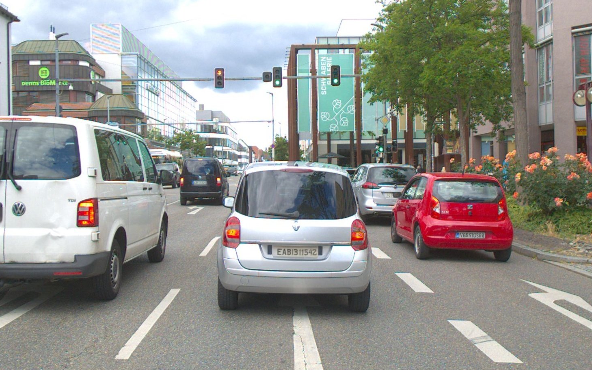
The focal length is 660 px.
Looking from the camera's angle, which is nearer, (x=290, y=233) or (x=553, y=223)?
(x=290, y=233)

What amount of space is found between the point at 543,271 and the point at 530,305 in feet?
9.18

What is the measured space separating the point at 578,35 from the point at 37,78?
6478cm

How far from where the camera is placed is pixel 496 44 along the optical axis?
2311 cm

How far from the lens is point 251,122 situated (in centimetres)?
6508

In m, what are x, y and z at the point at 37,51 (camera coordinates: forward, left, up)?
(77.60, 30.76, 15.12)

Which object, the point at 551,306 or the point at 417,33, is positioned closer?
the point at 551,306

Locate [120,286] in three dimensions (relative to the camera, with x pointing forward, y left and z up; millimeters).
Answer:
(7687, 2051, -1128)

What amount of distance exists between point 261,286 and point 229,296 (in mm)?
439

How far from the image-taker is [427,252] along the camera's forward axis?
11259 mm

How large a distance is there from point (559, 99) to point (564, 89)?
0.46 metres

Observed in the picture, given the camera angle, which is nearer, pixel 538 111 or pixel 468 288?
pixel 468 288

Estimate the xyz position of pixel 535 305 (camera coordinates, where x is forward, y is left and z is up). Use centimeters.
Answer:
(755, -275, -132)

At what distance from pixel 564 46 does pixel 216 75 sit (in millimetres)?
17061

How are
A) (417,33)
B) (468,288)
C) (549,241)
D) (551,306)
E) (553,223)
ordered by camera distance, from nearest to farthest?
(551,306) < (468,288) < (549,241) < (553,223) < (417,33)

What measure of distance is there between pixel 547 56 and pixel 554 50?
2.36 metres

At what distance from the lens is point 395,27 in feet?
76.9

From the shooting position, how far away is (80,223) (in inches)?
258

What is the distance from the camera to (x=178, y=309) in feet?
23.2

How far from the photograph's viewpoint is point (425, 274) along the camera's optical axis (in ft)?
31.8

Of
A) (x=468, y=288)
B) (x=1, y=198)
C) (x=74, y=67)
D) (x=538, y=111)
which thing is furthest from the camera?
(x=74, y=67)

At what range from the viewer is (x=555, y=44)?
2983 cm

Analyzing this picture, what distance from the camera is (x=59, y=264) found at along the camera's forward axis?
21.3 feet
